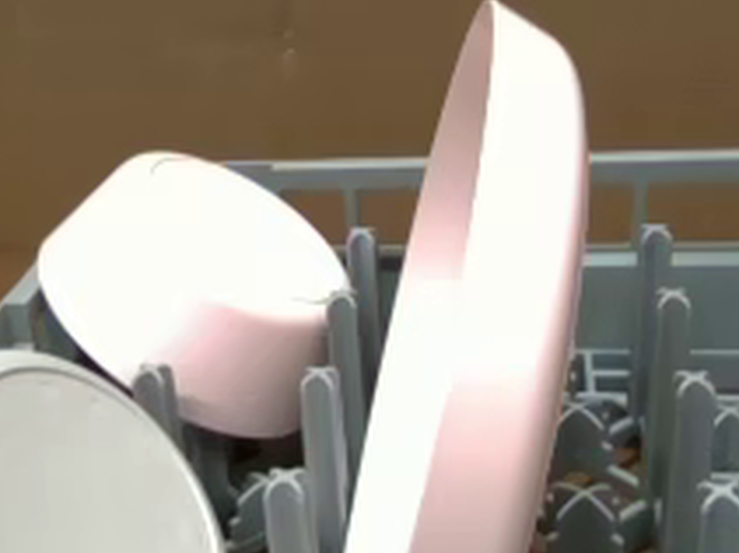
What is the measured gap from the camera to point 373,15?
0.590 metres

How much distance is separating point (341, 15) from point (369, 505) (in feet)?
1.084

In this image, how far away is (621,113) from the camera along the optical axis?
1.945ft

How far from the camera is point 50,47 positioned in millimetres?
623

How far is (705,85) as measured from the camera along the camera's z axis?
580mm

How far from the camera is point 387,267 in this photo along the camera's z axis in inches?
18.54

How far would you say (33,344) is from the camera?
37.4cm

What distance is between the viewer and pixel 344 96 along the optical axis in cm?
61.1

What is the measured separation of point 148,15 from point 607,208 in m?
0.274

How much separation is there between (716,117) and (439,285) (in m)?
0.314

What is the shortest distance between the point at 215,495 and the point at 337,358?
6.4cm

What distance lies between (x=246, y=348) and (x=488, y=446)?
0.638 ft

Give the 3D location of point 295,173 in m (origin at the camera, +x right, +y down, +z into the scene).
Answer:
(-0.032, -0.043, 0.479)

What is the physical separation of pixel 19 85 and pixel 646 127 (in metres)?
0.344

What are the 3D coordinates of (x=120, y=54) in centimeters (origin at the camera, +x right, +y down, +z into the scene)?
(-13.9, -12.3, 61.9)

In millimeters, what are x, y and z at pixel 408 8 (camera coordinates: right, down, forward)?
(18, -136, 586)

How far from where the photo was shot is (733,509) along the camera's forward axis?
0.892ft

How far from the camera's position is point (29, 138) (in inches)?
25.58

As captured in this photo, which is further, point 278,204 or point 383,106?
point 383,106

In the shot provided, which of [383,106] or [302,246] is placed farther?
[383,106]
